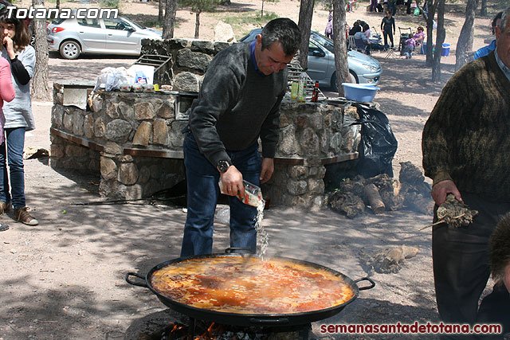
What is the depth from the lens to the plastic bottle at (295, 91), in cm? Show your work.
Edges: (295, 81), (294, 100)
Real span parallel to the image plane ~ 23.0 cm
Span in the image = sqrt((295 - 294)**2 + (100 - 81)**2) = 19 px
Focal length ~ 530 px
Depth = focal length * real span / span in the image = 530 * 23.0 / 19 = 641.6 cm
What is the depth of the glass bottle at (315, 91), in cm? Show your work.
Edges: (316, 81), (314, 102)
Real span parallel to the image plane ~ 27.3 cm
Span in the image = sqrt((316 - 314)**2 + (102 - 81)**2) = 21 px
Depth = focal length * real span / span in the image = 530 * 27.3 / 21 = 689.0 cm
